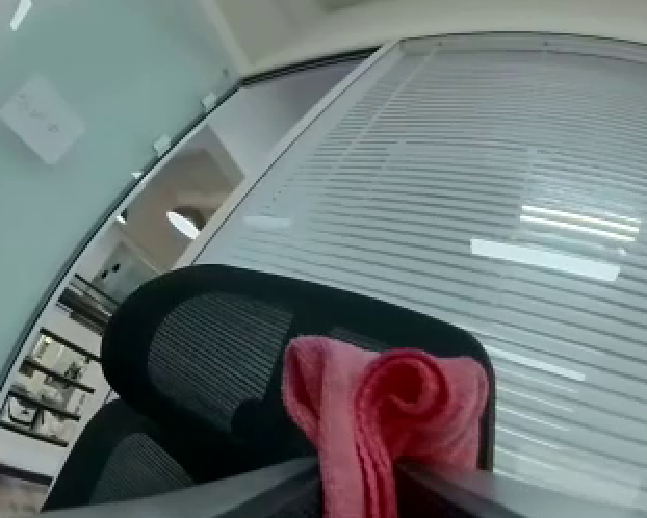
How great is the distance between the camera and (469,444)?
8.7 centimetres

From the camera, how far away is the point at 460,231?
1.452 feet

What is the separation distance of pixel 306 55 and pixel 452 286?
4.602ft

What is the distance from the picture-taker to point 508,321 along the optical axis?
12.82 inches

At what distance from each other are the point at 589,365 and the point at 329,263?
38.9 centimetres

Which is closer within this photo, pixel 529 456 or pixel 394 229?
pixel 529 456

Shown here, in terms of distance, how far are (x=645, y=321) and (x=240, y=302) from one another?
44.3 cm

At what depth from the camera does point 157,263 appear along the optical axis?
160.59 inches

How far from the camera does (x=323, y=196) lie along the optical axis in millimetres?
635

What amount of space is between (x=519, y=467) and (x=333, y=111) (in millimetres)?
920

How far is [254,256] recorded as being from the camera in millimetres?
594

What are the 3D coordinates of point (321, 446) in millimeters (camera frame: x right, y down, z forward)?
(-2, 58, 88)

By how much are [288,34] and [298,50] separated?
0.614 m

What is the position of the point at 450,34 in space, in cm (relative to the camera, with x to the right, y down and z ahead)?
(42.1, -82.7, 97.0)

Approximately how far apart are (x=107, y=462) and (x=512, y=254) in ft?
1.949

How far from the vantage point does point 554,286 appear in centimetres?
32.6

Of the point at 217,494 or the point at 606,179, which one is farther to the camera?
the point at 606,179

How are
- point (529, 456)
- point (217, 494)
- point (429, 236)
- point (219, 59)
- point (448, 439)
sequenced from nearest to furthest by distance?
point (217, 494) → point (448, 439) → point (529, 456) → point (429, 236) → point (219, 59)

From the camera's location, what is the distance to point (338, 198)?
2.008 ft

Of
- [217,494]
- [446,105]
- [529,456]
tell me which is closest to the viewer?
[217,494]

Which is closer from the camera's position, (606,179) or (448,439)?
(448,439)

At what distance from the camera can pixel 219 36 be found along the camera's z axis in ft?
4.920

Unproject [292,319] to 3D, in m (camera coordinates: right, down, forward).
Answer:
(-0.024, 0.046, 0.237)
